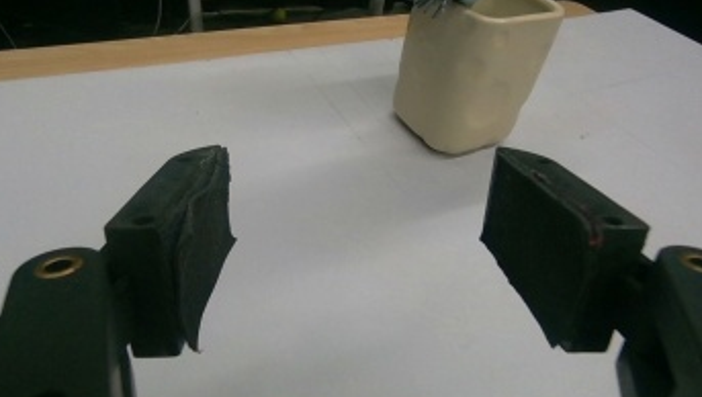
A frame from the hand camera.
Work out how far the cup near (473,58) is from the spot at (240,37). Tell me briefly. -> Estimated: 301 millimeters.
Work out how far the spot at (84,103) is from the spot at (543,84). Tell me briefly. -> Estimated: 421 millimeters.
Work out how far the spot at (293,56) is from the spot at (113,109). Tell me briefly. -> Estimated: 176 millimeters.
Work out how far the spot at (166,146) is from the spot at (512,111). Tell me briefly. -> Estimated: 256 millimeters.
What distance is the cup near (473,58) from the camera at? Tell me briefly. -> The cup near (473,58) sits about 285 millimeters away.
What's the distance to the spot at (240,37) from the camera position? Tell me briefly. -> Somewhere near 491 millimeters.
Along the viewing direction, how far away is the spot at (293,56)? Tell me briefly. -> The spot at (293,56) sits about 437 millimeters away.
